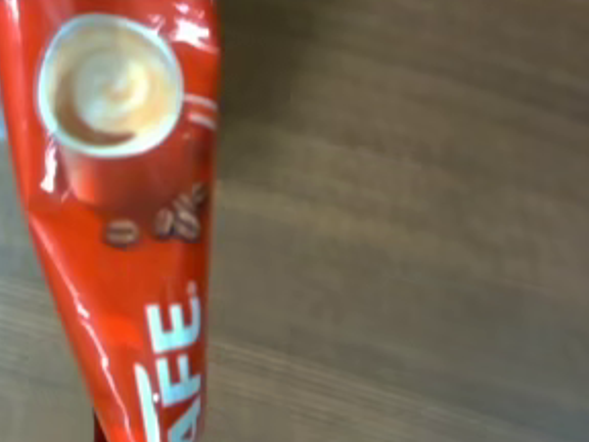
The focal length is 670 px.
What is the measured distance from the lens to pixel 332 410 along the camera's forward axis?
0.918 ft

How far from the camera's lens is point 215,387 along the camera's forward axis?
27.3 cm

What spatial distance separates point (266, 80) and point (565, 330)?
0.16 meters

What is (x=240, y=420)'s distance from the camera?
0.27 meters

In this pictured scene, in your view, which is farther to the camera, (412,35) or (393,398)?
(412,35)

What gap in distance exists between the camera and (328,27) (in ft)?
1.00

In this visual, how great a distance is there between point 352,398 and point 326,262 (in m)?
0.06

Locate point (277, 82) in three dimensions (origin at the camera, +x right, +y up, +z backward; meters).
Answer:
(-0.009, 0.060, -0.298)

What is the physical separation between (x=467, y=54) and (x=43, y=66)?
273mm

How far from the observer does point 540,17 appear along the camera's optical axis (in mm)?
321

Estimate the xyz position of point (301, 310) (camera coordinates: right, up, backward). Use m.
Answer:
(0.002, -0.037, -0.284)

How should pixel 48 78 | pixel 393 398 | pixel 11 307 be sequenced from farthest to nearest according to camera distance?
pixel 393 398 → pixel 11 307 → pixel 48 78

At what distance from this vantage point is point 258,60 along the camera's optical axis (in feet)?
0.98

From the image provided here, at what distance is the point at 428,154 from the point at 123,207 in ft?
0.81

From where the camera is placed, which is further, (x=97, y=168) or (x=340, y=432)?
(x=340, y=432)

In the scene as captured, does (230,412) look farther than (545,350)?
No

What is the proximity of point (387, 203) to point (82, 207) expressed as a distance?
0.24 m

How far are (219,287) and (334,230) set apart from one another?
0.05 m

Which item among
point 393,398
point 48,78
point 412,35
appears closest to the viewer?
point 48,78

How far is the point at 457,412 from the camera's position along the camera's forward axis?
28.8 centimetres

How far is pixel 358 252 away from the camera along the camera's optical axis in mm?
292

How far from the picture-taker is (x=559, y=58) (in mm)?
319

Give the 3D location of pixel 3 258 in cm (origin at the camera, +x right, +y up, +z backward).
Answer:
(-12.4, -1.6, -26.7)
